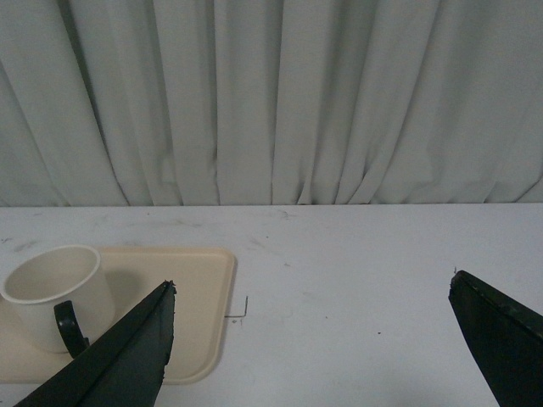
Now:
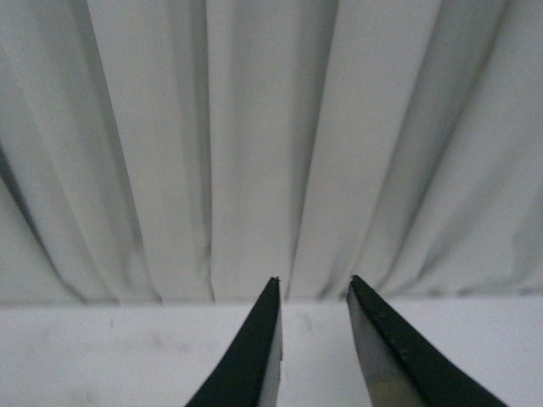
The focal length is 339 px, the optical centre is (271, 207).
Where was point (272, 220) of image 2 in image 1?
[255, 126]
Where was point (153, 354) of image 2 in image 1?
[177, 235]
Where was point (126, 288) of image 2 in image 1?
[159, 188]
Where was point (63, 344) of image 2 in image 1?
[115, 231]
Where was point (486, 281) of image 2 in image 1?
[413, 185]
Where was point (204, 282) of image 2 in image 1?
[212, 183]
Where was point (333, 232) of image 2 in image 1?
[295, 136]
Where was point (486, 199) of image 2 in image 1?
[393, 109]
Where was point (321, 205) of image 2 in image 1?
[285, 115]
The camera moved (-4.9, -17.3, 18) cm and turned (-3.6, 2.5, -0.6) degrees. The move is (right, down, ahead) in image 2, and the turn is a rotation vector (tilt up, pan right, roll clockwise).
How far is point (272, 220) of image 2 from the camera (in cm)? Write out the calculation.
Same point in image 1: (255, 126)
Lens distortion: small
Without the rotation = (255, 126) rotated by (3.6, -2.5, 0.6) degrees = (241, 103)
Disparity in y = 103 - 220 = -117 px
Pixels from centre = 103 - 207 = -104 px
Depth = (focal length * move down - pixels from centre * move ahead) / disparity = (339 * (-17.3) - (-104) * 18) / (-117) = (-5864.7 - (-1872)) / (-117) = -3992.7 / (-117) = 34.1 cm
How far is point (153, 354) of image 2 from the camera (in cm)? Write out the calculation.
Same point in image 1: (177, 235)
Lens distortion: small
Without the rotation = (177, 235) rotated by (3.6, -2.5, 0.6) degrees = (161, 213)
Disparity in y = 213 - 354 = -141 px
Pixels from centre = 213 - 207 = 6 px
Depth = (focal length * move down - pixels from centre * move ahead) / disparity = (339 * (-17.3) - 6 * 18) / (-141) = (-5864.7 - 108) / (-141) = -5972.7 / (-141) = 42.4 cm
